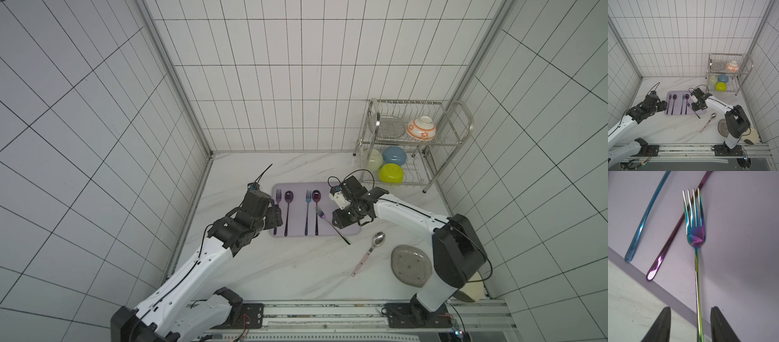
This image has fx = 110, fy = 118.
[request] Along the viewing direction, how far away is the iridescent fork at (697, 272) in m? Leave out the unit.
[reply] 0.138
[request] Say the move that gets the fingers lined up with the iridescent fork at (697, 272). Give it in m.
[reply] 0.006 to the right; 0.005 up
